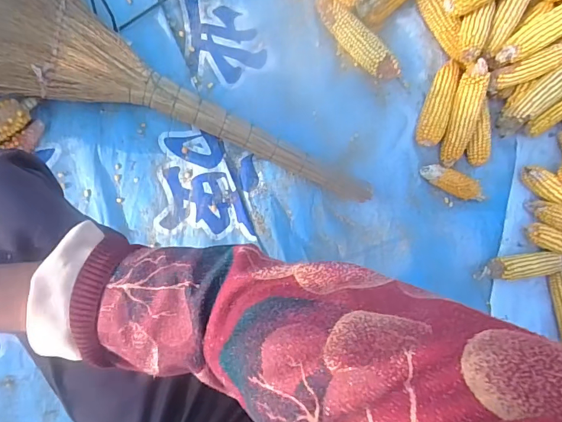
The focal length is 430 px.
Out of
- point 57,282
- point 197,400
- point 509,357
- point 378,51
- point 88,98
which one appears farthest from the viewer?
point 378,51

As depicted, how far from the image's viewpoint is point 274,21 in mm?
743

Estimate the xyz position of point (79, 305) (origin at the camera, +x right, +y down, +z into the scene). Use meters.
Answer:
(-0.127, 0.060, 0.257)

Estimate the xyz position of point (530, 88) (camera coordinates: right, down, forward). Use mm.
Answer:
(444, -217, 799)

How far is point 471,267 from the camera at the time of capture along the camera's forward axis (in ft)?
2.726

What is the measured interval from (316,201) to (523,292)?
0.452 metres

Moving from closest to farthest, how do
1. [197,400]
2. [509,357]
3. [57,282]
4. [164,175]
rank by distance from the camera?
[509,357]
[57,282]
[197,400]
[164,175]

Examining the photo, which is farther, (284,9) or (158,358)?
(284,9)

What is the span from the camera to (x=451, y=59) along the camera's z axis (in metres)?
0.793

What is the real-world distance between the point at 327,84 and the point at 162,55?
0.282 metres

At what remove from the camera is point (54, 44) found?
58.6cm

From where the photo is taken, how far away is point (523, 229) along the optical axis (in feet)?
2.724

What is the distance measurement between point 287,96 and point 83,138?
1.108 ft

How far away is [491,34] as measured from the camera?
2.505ft

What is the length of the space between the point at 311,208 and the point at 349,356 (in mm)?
569

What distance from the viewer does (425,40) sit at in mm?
813

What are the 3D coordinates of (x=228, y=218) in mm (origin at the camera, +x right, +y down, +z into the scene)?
(-89, 13, 703)

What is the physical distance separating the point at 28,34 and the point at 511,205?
858 millimetres

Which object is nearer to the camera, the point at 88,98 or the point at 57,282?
the point at 57,282

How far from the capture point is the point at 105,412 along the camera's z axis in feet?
1.094

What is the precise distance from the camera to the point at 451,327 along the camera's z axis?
0.630 feet

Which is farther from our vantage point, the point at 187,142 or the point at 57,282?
the point at 187,142

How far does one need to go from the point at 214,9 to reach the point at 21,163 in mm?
494
